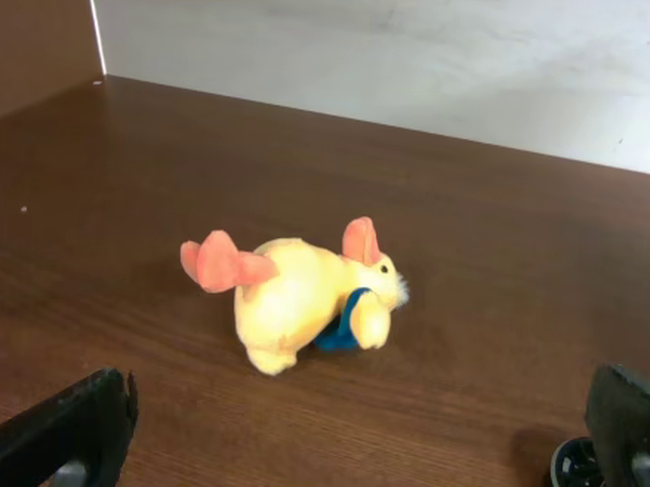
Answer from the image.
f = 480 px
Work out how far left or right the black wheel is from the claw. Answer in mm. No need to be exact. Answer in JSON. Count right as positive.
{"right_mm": 103}

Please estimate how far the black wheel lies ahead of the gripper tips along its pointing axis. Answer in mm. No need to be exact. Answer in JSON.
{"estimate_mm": 92}

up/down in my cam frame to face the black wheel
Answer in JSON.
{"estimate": "down"}

